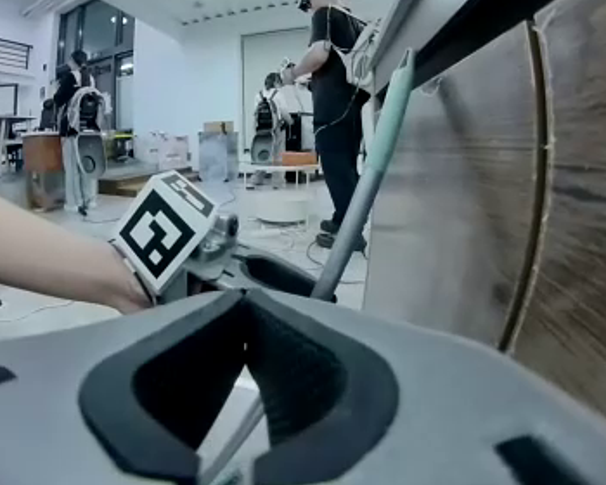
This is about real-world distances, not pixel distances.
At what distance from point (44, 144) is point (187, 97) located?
3115 millimetres

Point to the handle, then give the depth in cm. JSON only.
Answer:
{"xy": [371, 177], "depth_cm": 22.8}

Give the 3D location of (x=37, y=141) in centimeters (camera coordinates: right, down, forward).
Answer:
(-239.1, -74.2, 148.8)

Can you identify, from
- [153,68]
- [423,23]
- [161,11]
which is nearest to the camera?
[423,23]

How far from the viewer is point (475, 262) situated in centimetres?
16.1

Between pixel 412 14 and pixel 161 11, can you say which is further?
pixel 161 11

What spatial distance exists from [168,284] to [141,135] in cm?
521.9

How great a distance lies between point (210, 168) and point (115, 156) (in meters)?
2.257

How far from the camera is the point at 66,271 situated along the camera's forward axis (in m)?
0.193

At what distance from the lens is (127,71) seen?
13.507 ft

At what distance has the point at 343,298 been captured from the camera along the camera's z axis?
1109 mm

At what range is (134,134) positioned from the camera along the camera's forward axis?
4.402m

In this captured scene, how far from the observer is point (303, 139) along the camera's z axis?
3.817m

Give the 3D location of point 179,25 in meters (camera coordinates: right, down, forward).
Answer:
(-2.139, -3.837, 3.236)

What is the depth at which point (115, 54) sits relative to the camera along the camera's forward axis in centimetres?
390.4

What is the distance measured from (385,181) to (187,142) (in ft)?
15.251

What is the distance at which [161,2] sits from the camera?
2466mm

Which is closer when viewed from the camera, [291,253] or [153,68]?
[291,253]
